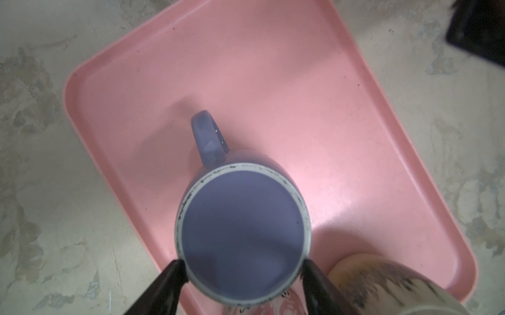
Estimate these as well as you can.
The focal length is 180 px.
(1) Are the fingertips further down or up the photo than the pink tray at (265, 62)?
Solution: Down.
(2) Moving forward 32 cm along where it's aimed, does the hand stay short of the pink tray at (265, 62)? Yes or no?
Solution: No.
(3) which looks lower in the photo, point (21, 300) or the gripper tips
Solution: Point (21, 300).
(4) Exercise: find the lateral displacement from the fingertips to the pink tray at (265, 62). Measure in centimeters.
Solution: Right: 2.6 cm.
